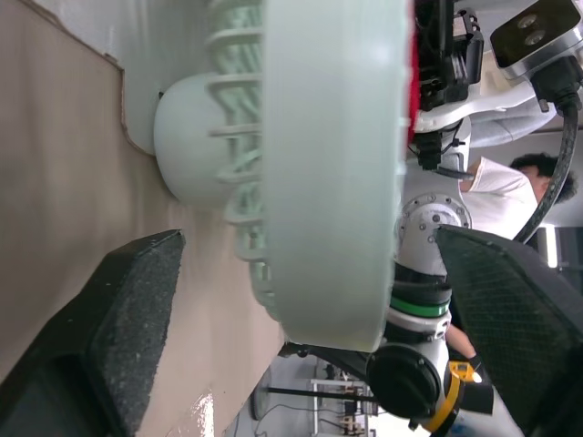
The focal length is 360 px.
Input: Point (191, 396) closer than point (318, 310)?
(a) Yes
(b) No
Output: (b)
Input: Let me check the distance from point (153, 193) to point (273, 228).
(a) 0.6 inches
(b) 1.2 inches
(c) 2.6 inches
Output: (c)
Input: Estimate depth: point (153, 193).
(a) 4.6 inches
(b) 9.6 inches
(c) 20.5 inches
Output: (a)
